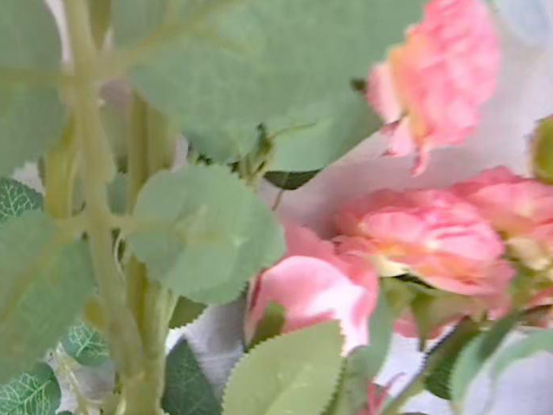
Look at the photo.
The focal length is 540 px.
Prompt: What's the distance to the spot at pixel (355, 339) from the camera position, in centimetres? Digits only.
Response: 22.3

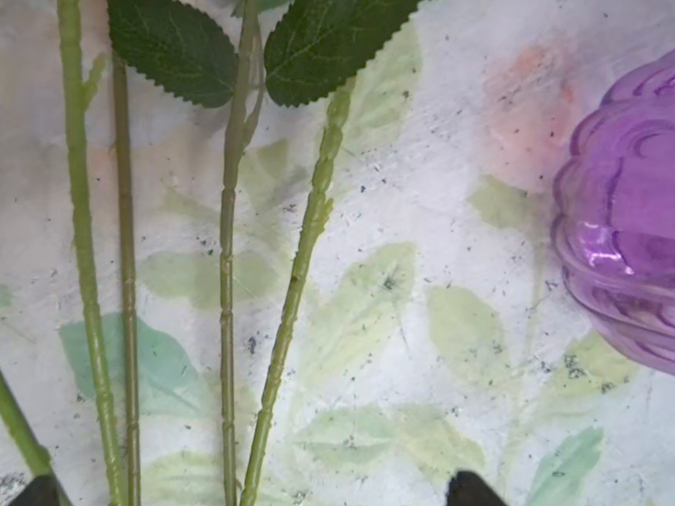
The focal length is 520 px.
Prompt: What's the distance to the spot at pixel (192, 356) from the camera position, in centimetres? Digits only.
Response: 17.6

